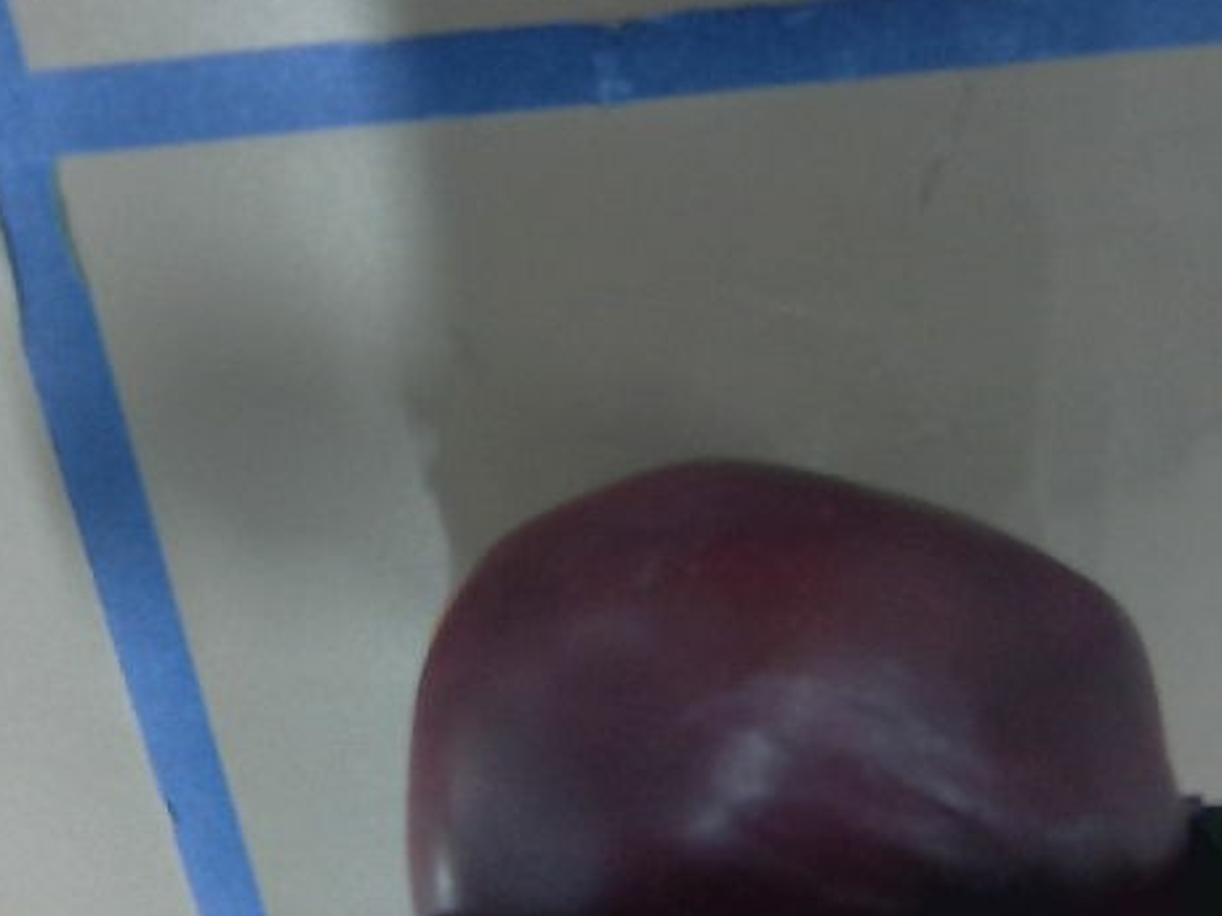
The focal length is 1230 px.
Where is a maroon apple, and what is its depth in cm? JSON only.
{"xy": [784, 746], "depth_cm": 12.9}
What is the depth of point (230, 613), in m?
0.17
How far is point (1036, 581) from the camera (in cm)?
15.7
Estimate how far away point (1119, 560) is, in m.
0.18
